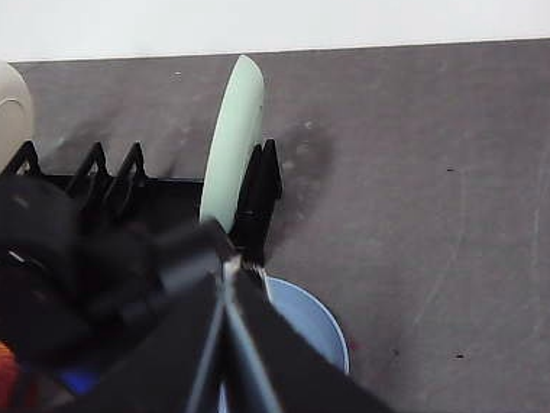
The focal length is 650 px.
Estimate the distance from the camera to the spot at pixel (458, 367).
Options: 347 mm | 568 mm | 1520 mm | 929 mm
568 mm

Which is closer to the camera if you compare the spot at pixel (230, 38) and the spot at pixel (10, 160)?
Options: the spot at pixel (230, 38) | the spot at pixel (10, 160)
the spot at pixel (10, 160)

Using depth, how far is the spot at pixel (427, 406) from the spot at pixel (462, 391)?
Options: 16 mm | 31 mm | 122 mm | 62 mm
31 mm

